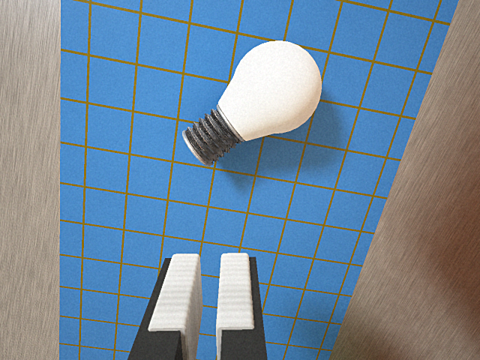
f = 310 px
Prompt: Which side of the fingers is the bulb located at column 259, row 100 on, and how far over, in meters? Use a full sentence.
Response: The side offset from the fingertips to the bulb located at column 259, row 100 works out to 0.021 meters right.

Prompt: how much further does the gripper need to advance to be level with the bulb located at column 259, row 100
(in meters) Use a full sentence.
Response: The gripper's remaining advance to be level with the bulb located at column 259, row 100 is 0.050 meters.

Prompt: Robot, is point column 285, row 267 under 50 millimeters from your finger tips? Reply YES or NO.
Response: NO.

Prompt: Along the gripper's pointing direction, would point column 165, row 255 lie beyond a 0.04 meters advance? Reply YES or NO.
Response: YES.

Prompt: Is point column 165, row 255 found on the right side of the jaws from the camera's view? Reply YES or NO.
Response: NO.

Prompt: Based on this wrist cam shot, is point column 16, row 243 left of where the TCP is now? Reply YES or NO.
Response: YES.

